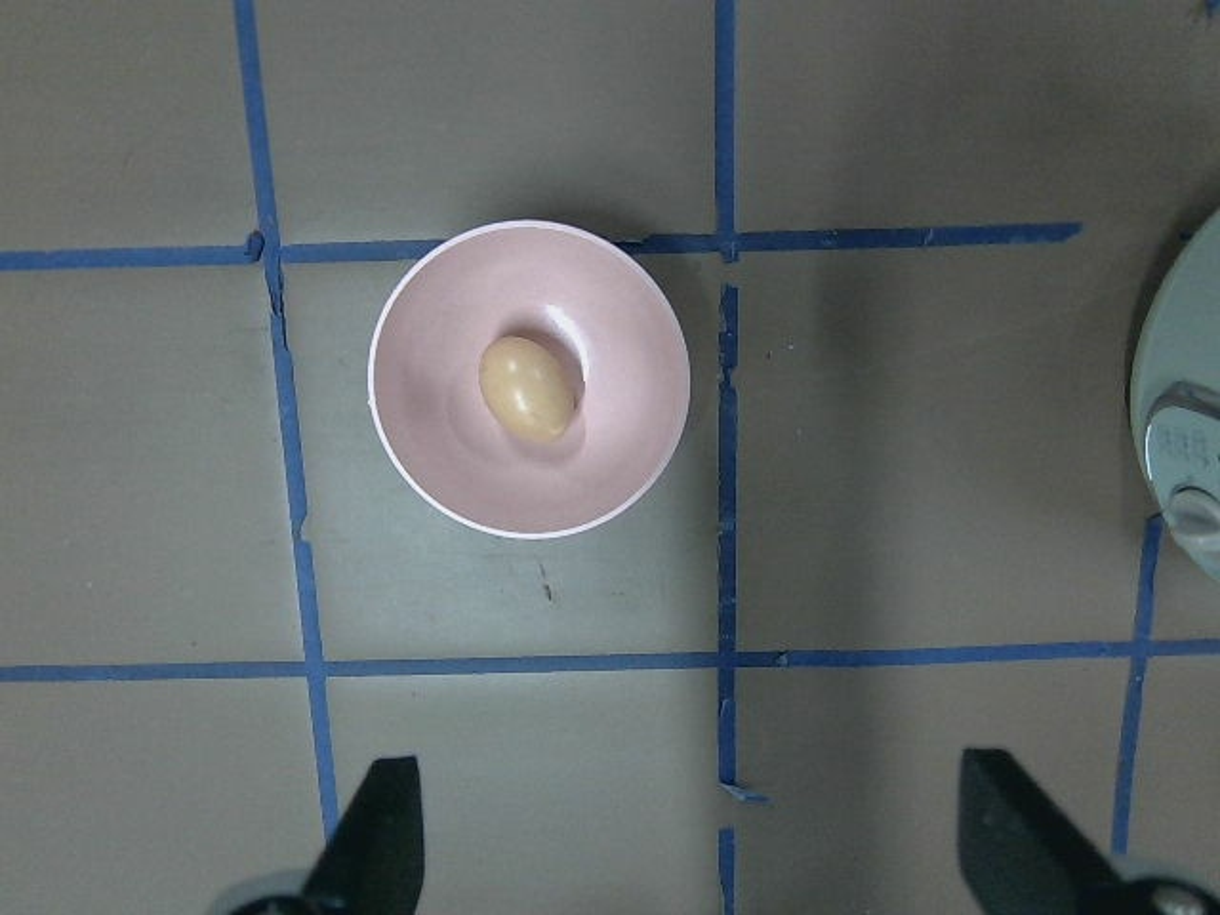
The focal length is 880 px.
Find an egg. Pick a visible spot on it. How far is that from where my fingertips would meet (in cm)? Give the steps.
Where the fingertips would meet: pixel (683, 777), depth ≈ 16.0 cm
Egg: pixel (527, 391), depth ≈ 44.0 cm
Ahead = object depth - fingertip depth = 44.0 - 16.0 = 28.0 cm
Right of the fingertips ≈ -5.6 cm
Down from the fingertips ≈ -9.2 cm
Distance = sqrt(ahead^2 + right^2 + down^2) = sqrt(28.0^2 + (-5.6)^2 + (-9.2)^2) = 30.0 cm
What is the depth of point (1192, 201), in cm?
45.4
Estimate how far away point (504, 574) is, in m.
0.504
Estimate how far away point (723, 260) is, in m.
0.463
